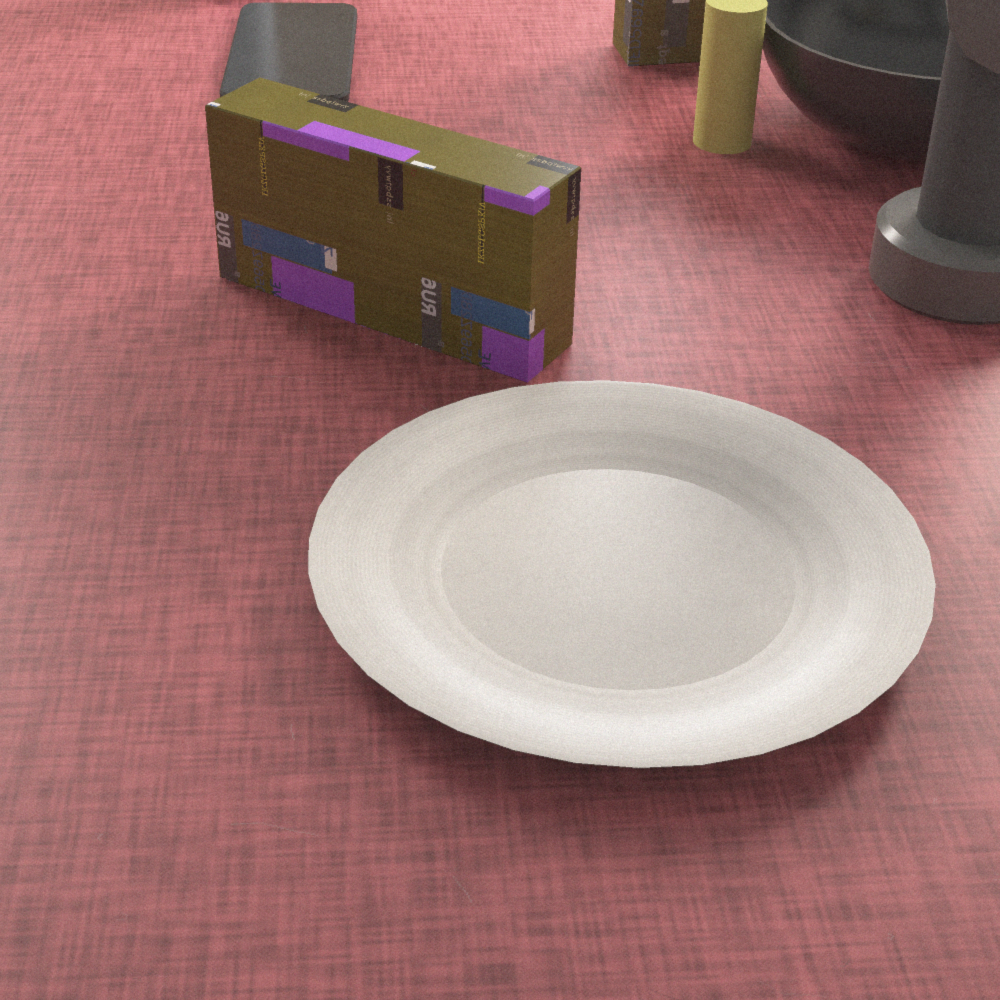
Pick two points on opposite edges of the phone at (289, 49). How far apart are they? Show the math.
True size ≈ 7.8 cm
Endpoints: (231, 47), (353, 52)
Size in the image = sqrt((353 - 231)^2 + (52 - 47)^2) = 122 px
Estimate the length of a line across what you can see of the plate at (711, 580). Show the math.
True size ≈ 23.4 cm
Endpoints: (309, 548), (933, 598)
Size in the image = sqrt((933 - 309)^2 + (598 - 548)^2) = 626 px
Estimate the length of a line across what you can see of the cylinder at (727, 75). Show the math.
True size ≈ 3.4 cm
Endpoints: (699, 73), (758, 78)
Size in the image = sqrt((758 - 699)^2 + (78 - 73)^2) = 59 px
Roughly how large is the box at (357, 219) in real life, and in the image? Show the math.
True size ≈ 18.5 cm
Endpoints: (211, 179), (575, 280)
Size in the image = sqrt((575 - 211)^2 + (280 - 179)^2) = 378 px
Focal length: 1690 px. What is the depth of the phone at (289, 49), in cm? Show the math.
Distance = focal length * true size / size in the image = 1690 * 7.8 / 122 = 108.0 cm
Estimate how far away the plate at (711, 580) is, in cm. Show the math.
Distance = focal length * true size / size in the image = 1690 * 23.4 / 626 = 63.2 cm
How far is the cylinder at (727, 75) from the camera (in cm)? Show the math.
Distance = focal length * true size / size in the image = 1690 * 3.4 / 59 = 97.4 cm
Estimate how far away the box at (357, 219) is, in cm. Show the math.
Distance = focal length * true size / size in the image = 1690 * 18.5 / 378 = 82.7 cm
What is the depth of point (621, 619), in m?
0.633
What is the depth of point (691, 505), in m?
0.692
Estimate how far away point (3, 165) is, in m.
0.947
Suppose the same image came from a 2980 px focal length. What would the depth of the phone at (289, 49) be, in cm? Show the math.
Distance = focal length * true size / size in the image = 2980 * 7.8 / 122 = 190.5 cm
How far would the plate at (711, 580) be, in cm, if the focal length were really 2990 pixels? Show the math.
Distance = focal length * true size / size in the image = 2990 * 23.4 / 626 = 111.8 cm
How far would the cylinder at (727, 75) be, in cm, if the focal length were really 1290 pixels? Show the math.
Distance = focal length * true size / size in the image = 1290 * 3.4 / 59 = 74.3 cm
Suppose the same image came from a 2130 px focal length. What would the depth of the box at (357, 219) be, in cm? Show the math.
Distance = focal length * true size / size in the image = 2130 * 18.5 / 378 = 104.2 cm
